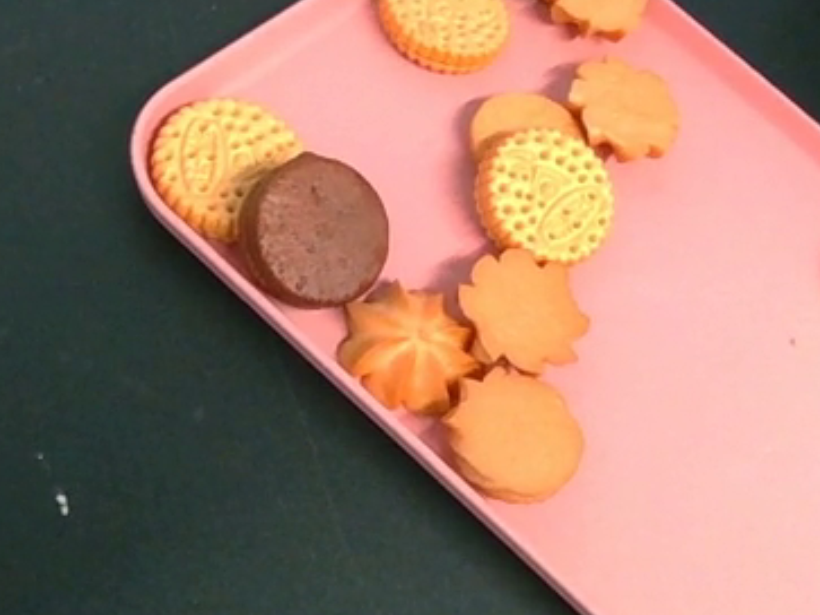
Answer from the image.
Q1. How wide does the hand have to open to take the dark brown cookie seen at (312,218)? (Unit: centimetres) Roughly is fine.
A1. roughly 4 cm

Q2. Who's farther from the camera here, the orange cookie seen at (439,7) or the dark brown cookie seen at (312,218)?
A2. the orange cookie

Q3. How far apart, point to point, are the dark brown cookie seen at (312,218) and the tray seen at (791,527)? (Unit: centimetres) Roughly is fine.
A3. roughly 18 cm

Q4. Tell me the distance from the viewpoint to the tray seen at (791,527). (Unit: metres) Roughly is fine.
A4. roughly 0.31 m

